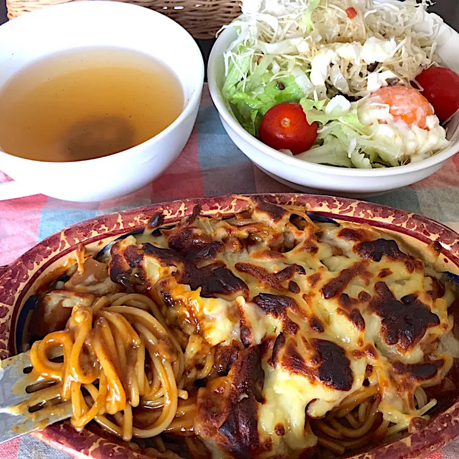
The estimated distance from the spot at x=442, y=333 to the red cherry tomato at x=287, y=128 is 134 mm.
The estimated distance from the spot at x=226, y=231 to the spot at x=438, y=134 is 127 mm.
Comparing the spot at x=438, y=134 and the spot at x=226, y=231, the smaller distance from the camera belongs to the spot at x=226, y=231.
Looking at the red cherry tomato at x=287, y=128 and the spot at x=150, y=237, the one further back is the red cherry tomato at x=287, y=128.
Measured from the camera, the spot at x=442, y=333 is 315 mm away.
